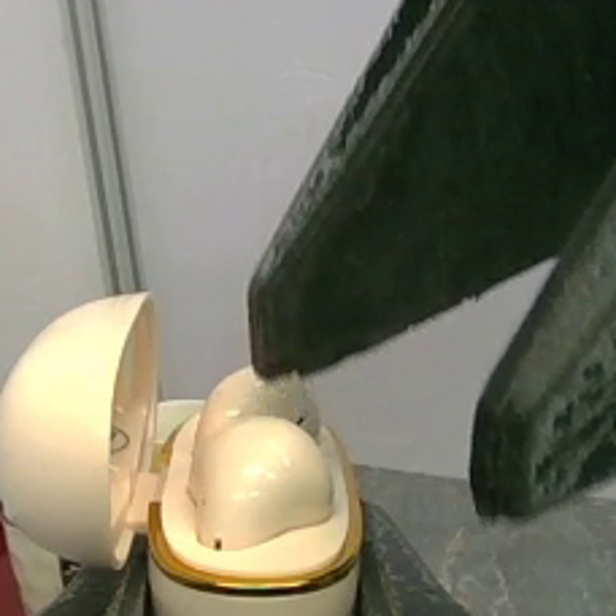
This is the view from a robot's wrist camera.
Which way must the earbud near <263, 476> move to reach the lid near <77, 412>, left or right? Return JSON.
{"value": "left"}
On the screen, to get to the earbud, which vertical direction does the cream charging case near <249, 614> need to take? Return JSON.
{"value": "up"}
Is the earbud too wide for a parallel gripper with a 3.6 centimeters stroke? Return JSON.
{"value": false}
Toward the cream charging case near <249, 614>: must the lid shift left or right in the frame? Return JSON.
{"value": "right"}
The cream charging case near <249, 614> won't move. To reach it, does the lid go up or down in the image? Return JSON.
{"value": "down"}
